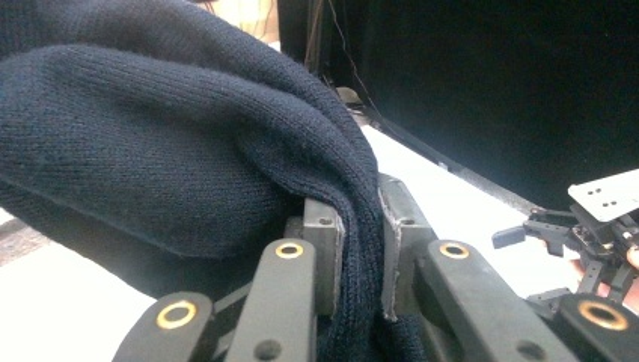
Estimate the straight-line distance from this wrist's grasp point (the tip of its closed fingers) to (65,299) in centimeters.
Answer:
41.7

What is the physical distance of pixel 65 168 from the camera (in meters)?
0.079

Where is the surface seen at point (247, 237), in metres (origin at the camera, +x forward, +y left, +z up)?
(0.099, 0.021, -0.017)

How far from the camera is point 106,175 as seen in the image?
81 mm

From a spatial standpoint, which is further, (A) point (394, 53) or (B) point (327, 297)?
(A) point (394, 53)

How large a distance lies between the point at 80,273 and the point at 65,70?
436 millimetres

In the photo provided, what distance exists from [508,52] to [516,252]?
693 mm

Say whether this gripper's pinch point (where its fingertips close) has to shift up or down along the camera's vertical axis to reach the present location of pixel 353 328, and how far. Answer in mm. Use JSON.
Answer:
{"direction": "down", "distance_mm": 33}

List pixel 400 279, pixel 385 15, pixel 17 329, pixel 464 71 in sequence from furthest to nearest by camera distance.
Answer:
pixel 385 15
pixel 464 71
pixel 17 329
pixel 400 279

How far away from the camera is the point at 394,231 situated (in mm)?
81

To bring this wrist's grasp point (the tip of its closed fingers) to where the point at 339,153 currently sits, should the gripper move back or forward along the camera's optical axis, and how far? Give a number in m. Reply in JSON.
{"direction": "back", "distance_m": 0.025}

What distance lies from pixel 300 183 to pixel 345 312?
36 millimetres

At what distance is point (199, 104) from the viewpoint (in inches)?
3.30

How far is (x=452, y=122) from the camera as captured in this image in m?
1.141

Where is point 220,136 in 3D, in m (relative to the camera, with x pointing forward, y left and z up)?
(0.090, 0.027, 0.012)

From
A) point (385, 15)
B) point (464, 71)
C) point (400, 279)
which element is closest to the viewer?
point (400, 279)

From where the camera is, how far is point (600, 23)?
0.743 metres

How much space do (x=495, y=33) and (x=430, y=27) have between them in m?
0.218

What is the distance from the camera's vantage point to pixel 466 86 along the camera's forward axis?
1.049 metres

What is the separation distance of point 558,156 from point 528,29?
0.355 m

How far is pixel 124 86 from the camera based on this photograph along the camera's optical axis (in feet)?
0.268

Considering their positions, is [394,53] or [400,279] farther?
[394,53]

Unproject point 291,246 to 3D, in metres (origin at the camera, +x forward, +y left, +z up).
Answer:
(0.073, 0.006, -0.015)

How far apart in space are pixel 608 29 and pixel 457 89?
39.6 centimetres

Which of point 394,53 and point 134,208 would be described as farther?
point 394,53

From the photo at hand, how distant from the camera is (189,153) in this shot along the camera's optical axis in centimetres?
8.9

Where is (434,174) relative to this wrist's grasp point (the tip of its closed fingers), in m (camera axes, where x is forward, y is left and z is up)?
(0.472, -0.198, 0.017)
